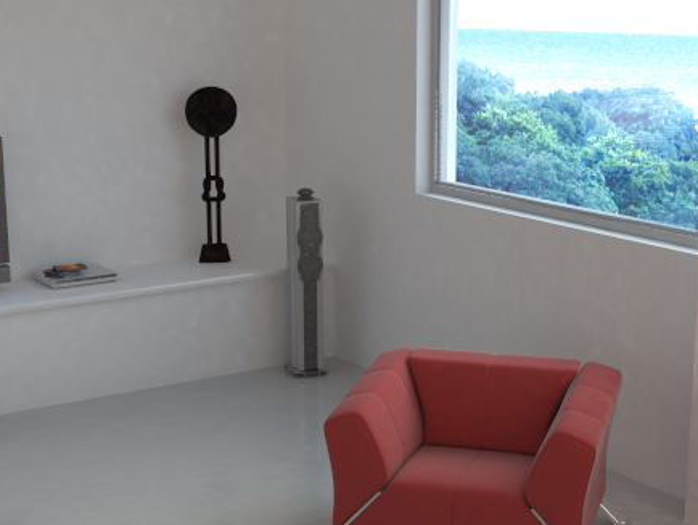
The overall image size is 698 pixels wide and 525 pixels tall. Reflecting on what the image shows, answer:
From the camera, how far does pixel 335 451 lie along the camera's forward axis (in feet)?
20.0

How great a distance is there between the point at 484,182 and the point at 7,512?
10.6 ft

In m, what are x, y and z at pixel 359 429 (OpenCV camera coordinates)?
(0.04, 0.71, 6.04)

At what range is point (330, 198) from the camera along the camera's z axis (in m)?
9.27

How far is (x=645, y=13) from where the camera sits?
696cm

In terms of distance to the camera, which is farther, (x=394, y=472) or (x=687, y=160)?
(x=687, y=160)

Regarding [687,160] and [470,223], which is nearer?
[687,160]

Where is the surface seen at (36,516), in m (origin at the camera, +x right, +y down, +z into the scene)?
(-1.49, 1.21, 6.68)

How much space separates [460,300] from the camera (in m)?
8.22

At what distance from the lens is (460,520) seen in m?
5.97

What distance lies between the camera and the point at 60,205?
8842 millimetres

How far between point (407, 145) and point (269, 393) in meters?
1.70

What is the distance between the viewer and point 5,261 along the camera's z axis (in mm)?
8448

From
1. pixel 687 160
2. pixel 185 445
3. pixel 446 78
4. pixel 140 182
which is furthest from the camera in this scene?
pixel 140 182

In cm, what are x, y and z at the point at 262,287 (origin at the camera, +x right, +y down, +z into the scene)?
(-55, 16, 906)

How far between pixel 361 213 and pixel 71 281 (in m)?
1.85

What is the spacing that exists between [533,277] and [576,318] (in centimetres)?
37

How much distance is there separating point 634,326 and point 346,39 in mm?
2865

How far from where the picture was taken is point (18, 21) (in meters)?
8.50

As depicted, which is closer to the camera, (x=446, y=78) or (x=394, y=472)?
(x=394, y=472)

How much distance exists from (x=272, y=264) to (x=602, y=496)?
330 cm

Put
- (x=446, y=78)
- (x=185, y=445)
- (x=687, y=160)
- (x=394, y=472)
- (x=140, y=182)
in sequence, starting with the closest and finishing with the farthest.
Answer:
(x=394, y=472) < (x=687, y=160) < (x=185, y=445) < (x=446, y=78) < (x=140, y=182)

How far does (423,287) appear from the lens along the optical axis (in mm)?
8510
